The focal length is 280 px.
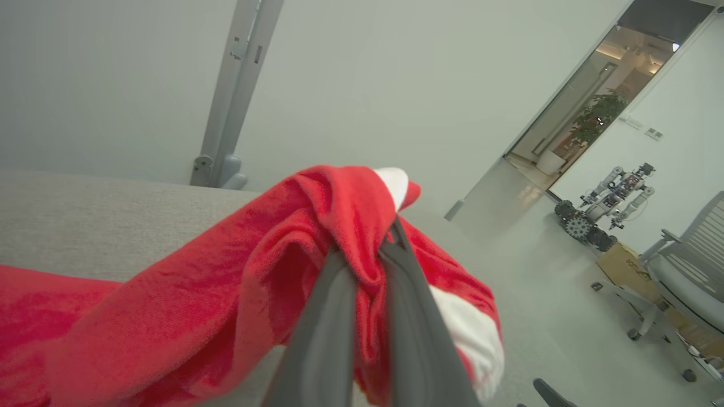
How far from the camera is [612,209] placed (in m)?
2.409

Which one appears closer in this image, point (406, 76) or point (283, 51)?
point (283, 51)

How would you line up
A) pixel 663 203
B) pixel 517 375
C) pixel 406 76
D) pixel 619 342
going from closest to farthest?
pixel 517 375 < pixel 406 76 < pixel 619 342 < pixel 663 203

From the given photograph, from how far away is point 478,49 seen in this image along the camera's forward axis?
25.80 inches

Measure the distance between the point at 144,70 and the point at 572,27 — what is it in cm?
99.7

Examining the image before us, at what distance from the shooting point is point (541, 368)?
1.328 ft

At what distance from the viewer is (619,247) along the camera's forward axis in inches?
79.44

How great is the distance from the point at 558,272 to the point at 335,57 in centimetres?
188.3

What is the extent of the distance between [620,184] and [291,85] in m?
3.023

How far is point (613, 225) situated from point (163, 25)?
3413 millimetres

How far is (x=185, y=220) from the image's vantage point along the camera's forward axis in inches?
11.21

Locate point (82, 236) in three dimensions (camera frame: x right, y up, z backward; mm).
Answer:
(-235, -34, -221)

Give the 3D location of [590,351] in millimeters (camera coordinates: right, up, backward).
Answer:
(999, -679, -1152)

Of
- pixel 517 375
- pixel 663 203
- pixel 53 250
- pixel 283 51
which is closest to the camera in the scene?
pixel 53 250

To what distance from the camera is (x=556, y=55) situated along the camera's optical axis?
76.6cm

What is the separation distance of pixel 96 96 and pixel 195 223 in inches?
12.52

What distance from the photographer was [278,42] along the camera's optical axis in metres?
0.474

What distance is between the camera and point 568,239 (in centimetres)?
233.1

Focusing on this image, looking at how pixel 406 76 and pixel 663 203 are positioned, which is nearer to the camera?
pixel 406 76

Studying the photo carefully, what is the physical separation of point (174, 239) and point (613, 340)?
1.921 m

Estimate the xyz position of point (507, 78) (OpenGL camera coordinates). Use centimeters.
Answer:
(40.0, 32.4, -75.0)

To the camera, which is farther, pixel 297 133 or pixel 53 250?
pixel 297 133

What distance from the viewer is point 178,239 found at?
0.261m
